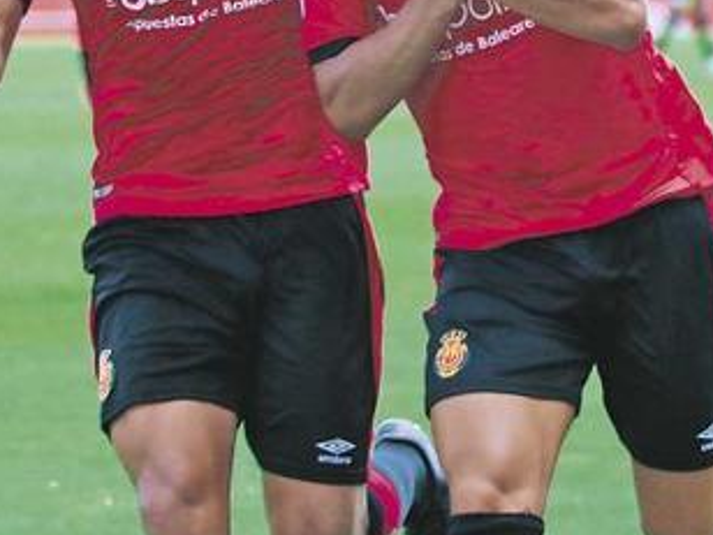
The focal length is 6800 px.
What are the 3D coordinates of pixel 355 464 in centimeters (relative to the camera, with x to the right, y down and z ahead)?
(0, 40, 1365)

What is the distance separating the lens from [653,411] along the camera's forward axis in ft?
44.8

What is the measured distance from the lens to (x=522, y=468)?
1275 cm

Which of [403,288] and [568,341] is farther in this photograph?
[403,288]

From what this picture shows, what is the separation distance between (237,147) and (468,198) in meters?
0.49

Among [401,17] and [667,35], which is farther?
[667,35]

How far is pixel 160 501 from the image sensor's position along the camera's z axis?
41.6 feet

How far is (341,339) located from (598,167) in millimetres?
616

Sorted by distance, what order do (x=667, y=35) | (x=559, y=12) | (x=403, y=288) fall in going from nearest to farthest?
(x=559, y=12) → (x=403, y=288) → (x=667, y=35)

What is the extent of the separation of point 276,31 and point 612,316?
877mm

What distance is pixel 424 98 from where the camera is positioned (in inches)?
525

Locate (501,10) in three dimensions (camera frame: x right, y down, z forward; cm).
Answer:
(28, -50, 1315)

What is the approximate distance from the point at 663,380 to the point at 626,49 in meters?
1.00

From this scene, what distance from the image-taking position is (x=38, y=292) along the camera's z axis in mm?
30492

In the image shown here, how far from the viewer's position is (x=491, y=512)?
12595 mm

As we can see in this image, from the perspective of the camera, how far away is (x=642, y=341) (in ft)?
44.0

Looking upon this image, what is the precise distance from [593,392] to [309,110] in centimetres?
1201

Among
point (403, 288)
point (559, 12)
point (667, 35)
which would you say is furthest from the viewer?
point (667, 35)

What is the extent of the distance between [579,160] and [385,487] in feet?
6.37

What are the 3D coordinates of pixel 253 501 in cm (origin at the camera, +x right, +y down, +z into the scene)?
(-31, 70, 2026)

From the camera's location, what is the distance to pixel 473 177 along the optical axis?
13.3m

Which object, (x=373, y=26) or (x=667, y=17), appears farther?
(x=667, y=17)

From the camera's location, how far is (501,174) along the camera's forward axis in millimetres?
13270
